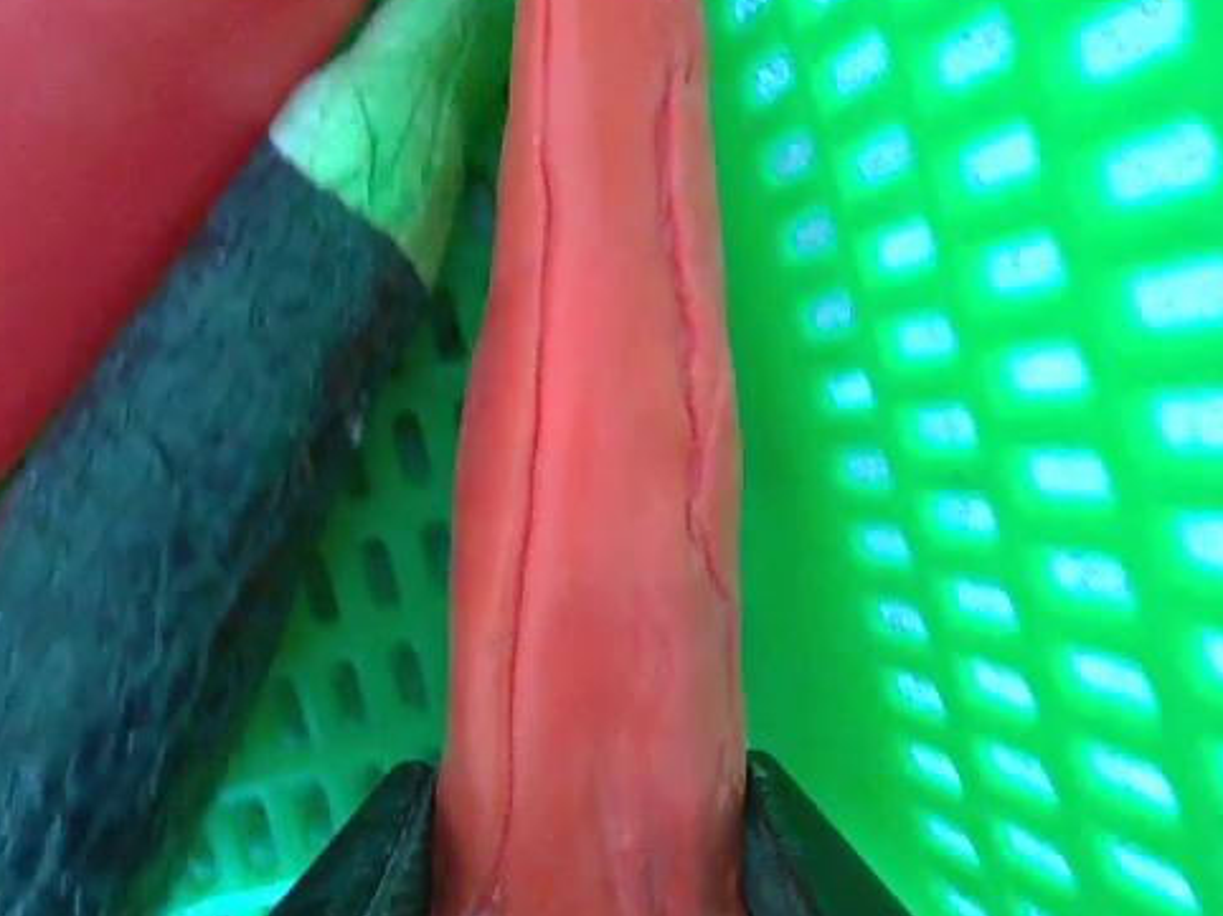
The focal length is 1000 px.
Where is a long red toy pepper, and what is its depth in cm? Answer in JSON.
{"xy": [589, 912], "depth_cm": 7.2}
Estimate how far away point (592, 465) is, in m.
0.077
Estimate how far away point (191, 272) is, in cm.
8.0
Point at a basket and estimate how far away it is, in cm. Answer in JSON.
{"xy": [1041, 87], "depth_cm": 5.8}
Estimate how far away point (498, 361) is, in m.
0.081
